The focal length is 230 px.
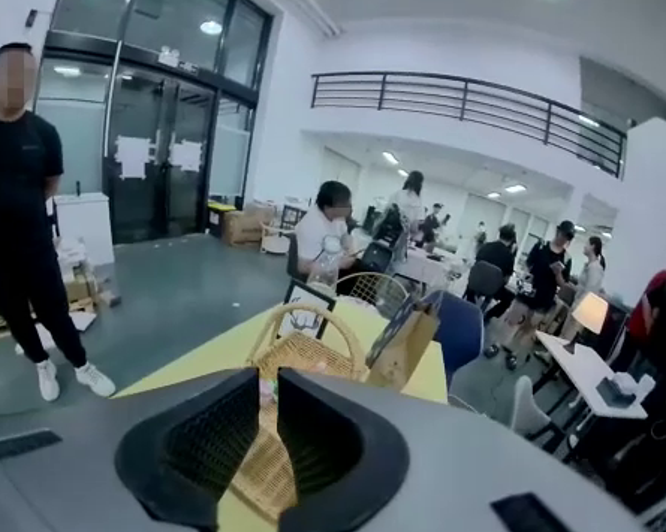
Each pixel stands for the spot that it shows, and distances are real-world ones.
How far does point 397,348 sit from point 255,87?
4440 mm

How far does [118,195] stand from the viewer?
1.942 metres

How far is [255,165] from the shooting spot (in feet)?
11.754

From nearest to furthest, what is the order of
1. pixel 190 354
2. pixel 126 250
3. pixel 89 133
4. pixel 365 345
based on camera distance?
pixel 190 354 < pixel 365 345 < pixel 89 133 < pixel 126 250

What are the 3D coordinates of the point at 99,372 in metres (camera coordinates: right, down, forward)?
(-1.237, 0.632, 0.766)

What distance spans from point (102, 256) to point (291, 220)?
2.903 meters

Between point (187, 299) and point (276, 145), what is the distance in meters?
3.233

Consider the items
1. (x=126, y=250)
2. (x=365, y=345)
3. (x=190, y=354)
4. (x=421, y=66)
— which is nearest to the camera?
(x=190, y=354)

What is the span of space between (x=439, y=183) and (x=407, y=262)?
213.35 inches

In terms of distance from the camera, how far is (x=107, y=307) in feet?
4.140

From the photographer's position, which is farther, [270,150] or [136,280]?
[270,150]

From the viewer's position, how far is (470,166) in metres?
3.948

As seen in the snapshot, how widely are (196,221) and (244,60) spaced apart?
2927 mm

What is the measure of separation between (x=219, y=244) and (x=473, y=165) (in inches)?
181.41

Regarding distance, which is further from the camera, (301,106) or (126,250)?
(301,106)

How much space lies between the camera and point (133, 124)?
1.770 metres

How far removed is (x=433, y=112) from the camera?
11.072 ft

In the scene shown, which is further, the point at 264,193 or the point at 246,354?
the point at 264,193

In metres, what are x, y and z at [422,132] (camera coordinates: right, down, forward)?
(1.547, -2.122, 3.406)

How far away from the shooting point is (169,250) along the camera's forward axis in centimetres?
248.7

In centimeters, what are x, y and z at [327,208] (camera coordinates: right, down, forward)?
(-3.2, -37.5, 146.7)

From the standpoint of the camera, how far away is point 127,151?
1843 millimetres

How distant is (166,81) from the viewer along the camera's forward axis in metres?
1.873
